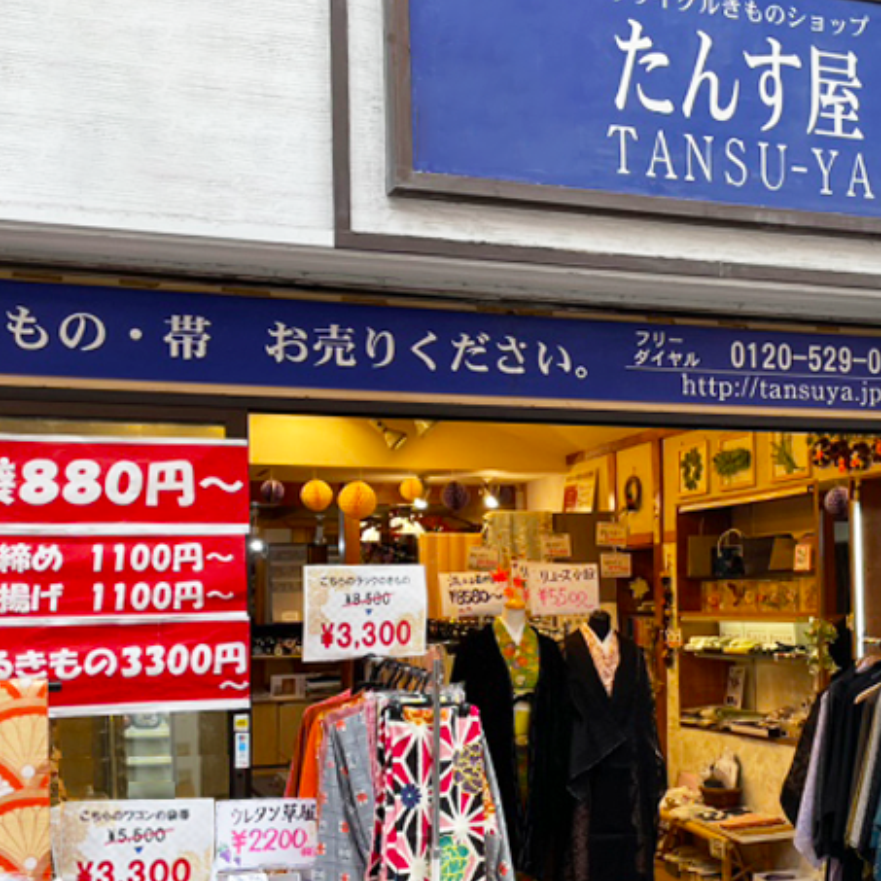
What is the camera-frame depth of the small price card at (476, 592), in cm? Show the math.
Edges: (438, 585), (507, 585)
True size parallel to the image plane ≈ 30.8 cm
Size in the image = 507 - 438 = 69 px
Focal length ≈ 1200 px
Depth = focal length · true size / size in the image = 1200 · 30.8 / 69 = 535.7 cm
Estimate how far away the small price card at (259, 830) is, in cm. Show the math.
Edges: (214, 835), (317, 834)
True size parallel to the image plane ≈ 33.1 cm
Size in the image = √((317 - 214)² + (835 - 834)²) = 103 px
Depth = focal length · true size / size in the image = 1200 · 33.1 / 103 = 385.6 cm
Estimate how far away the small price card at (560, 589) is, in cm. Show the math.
Edges: (525, 589), (599, 589)
True size parallel to the image plane ≈ 33.6 cm
Size in the image = 599 - 525 = 74 px
Depth = focal length · true size / size in the image = 1200 · 33.6 / 74 = 544.9 cm
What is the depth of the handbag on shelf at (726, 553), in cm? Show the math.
Edges: (728, 528), (731, 579)
True size parallel to the image plane ≈ 32.9 cm
Size in the image = √((731 - 728)² + (579 - 528)²) = 51 px
Depth = focal length · true size / size in the image = 1200 · 32.9 / 51 = 774.1 cm
